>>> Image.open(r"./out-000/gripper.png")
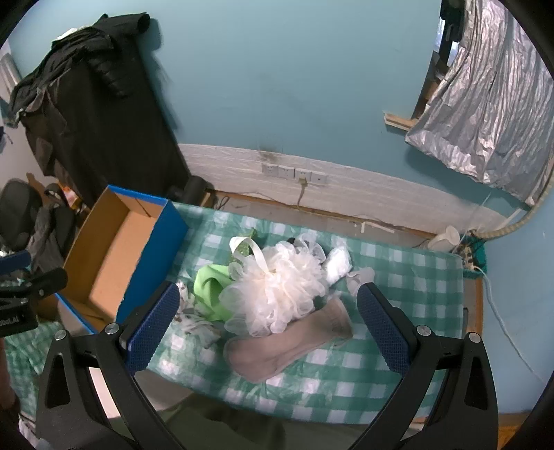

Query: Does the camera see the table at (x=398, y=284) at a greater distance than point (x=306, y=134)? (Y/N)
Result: N.
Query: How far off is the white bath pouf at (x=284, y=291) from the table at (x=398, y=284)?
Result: About 11.2 in.
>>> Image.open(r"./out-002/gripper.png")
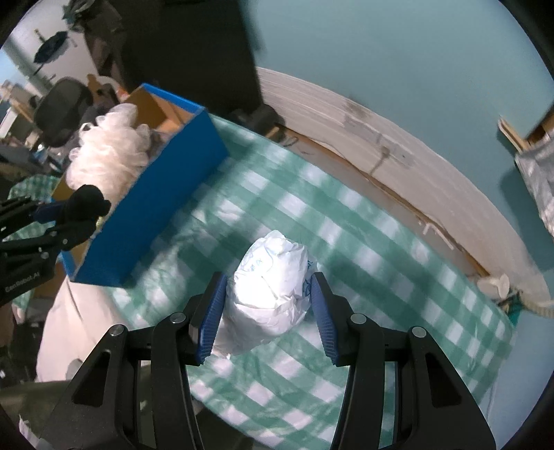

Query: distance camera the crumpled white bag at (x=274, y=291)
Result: About 3.8 in.
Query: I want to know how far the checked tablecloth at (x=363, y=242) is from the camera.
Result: About 10.6 in.
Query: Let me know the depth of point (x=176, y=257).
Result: About 11.7 in.
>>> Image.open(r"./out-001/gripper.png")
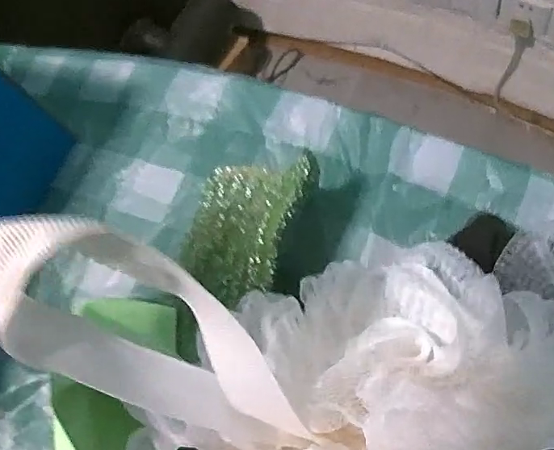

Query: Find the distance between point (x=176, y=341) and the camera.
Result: About 8.3 in.
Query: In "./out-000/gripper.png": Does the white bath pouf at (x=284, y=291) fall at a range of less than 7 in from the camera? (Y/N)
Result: N.
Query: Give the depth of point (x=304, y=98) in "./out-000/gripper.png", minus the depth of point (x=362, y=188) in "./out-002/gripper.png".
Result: -14.5 in.
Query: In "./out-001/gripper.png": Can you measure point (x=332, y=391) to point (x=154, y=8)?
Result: About 41.6 in.
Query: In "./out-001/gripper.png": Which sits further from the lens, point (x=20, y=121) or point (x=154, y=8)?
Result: Point (x=154, y=8).
